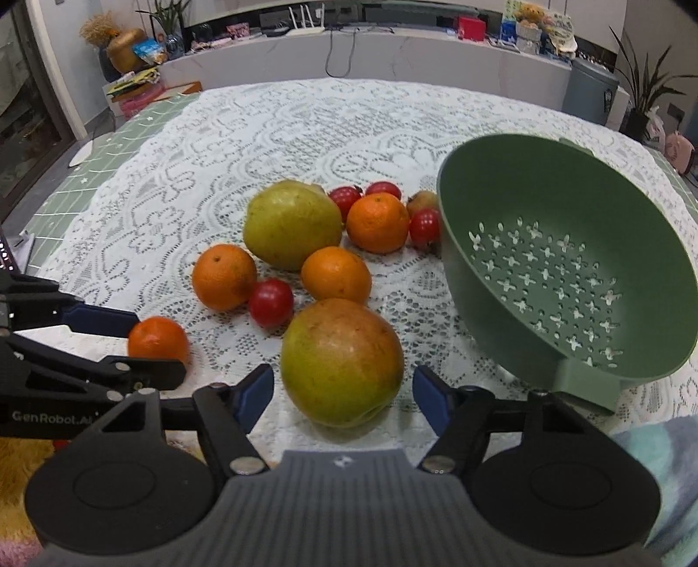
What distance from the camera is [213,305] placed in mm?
210

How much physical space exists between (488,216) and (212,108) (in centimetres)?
48.3

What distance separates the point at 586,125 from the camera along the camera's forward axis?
0.401 meters

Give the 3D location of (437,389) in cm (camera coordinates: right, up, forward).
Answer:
(3.2, -3.3, 10.4)

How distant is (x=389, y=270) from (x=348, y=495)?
19.9 centimetres

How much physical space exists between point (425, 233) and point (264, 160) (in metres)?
0.212

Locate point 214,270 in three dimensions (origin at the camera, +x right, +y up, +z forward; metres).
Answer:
(-0.085, 0.015, 0.203)

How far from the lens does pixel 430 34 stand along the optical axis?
1235mm

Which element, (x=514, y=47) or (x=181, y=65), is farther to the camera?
(x=181, y=65)

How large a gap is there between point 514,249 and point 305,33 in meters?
1.710

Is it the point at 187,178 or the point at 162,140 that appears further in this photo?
the point at 162,140

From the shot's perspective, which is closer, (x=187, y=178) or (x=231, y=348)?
(x=231, y=348)

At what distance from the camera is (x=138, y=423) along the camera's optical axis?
7.3cm

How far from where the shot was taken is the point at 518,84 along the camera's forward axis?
1220mm

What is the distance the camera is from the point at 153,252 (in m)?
0.270

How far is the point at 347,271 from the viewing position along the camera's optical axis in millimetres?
189

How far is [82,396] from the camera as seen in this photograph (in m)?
0.085

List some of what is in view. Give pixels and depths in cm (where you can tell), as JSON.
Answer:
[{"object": "lace-covered table", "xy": [173, 175]}, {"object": "red-green apple", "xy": [342, 361], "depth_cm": 12.5}, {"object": "big yellow-green pear", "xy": [291, 224], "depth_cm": 20.2}, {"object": "green colander", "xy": [568, 271], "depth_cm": 22.7}]
